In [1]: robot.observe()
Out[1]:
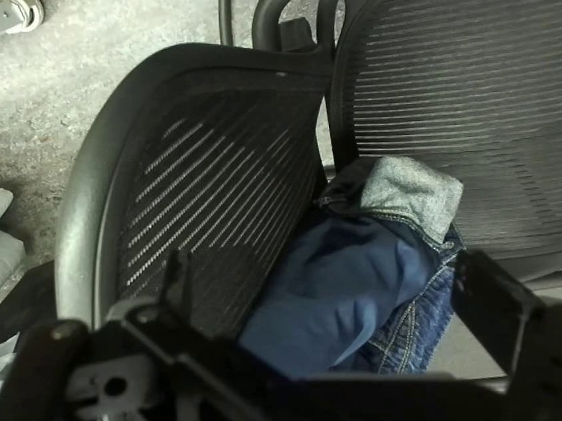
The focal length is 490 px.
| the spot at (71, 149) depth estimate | 127 centimetres |
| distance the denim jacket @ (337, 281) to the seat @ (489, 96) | 50 centimetres |
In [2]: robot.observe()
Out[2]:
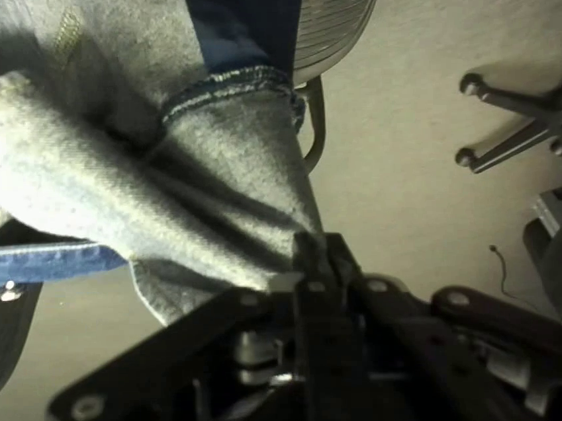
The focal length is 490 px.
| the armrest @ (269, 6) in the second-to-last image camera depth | 42 centimetres |
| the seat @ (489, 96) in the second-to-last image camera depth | 75 centimetres |
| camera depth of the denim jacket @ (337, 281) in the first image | 39 centimetres |
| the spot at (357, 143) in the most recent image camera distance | 171 centimetres |
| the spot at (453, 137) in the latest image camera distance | 178 centimetres |
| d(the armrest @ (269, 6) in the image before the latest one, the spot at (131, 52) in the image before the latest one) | 82 centimetres |
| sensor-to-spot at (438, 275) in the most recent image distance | 261 centimetres |
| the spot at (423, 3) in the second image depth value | 135 centimetres |
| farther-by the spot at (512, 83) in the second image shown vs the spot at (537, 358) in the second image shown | 152 centimetres |
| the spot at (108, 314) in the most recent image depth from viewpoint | 224 centimetres |
